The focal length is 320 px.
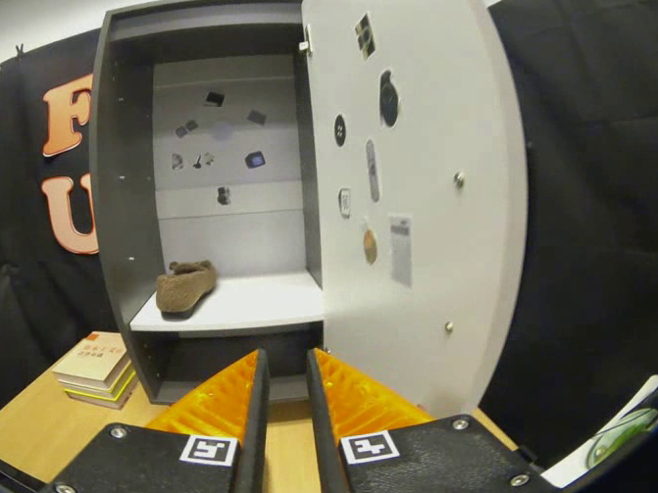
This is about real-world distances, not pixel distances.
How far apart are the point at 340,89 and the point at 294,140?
16.99 inches

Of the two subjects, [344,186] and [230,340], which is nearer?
[344,186]

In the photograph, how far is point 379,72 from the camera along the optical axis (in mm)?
209

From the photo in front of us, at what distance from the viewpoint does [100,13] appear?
0.626 metres

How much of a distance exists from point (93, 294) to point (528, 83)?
162.1cm

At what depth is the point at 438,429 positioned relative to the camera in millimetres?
72

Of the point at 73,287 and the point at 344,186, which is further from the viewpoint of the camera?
the point at 73,287

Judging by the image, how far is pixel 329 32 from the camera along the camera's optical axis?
0.288 m

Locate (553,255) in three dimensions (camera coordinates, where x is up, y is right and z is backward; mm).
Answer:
(-49, 695, -811)

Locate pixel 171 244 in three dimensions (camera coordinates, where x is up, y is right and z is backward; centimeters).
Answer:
(0.0, -36.2, -67.9)

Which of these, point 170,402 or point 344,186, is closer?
point 344,186

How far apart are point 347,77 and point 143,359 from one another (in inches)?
22.73

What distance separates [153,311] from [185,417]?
47.7 cm

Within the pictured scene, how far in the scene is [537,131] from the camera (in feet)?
2.545

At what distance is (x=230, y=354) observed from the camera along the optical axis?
67.2cm

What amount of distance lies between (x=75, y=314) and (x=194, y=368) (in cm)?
65.5

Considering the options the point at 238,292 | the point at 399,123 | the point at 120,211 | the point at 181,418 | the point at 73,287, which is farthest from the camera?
the point at 73,287

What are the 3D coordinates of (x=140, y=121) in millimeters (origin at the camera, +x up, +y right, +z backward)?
(291, -377, -525)

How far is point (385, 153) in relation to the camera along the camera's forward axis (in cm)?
23.0

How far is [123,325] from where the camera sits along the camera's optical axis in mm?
416

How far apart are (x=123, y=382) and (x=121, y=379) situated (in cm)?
1.1

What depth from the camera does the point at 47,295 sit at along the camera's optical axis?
2.672ft

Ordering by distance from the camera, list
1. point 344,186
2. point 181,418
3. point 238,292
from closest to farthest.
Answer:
point 181,418, point 344,186, point 238,292
